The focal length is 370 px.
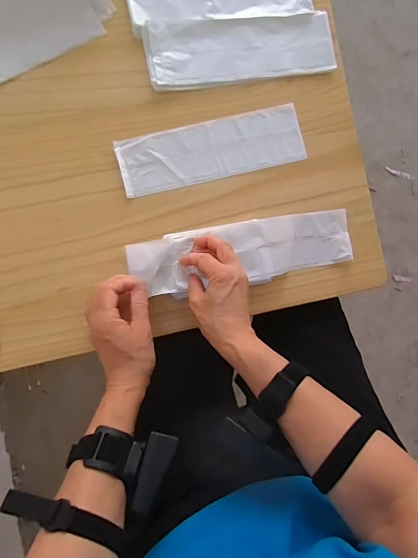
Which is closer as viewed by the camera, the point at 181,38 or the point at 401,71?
the point at 181,38

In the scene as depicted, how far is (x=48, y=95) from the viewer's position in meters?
0.467

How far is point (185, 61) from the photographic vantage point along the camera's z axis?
0.473m

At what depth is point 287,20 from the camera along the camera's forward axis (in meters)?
0.483

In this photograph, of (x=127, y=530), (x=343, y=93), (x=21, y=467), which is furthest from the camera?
(x=21, y=467)

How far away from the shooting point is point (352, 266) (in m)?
0.498

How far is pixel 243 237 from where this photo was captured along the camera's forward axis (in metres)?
0.469

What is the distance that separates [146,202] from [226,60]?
21.7 centimetres

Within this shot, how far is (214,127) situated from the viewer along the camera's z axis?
1.582 ft

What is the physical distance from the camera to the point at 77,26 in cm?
46.0

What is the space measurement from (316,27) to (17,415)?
99.7 cm

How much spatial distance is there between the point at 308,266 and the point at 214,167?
0.182 metres

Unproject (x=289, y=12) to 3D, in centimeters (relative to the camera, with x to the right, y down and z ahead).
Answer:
(11.0, -36.2, 47.8)

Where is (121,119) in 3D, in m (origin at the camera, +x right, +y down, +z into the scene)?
(-0.111, -0.205, 0.473)

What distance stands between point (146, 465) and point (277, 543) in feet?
0.459

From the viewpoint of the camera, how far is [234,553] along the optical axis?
35.9 centimetres

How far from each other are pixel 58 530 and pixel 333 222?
17.22 inches

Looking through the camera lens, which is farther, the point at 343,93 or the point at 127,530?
the point at 343,93

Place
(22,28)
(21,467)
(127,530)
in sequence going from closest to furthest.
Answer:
1. (127,530)
2. (22,28)
3. (21,467)

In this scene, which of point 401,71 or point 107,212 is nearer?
point 107,212

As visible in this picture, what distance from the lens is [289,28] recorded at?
48.4cm

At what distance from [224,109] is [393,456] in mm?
430

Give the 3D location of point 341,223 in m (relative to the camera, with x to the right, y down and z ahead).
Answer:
(0.181, -0.076, 0.494)
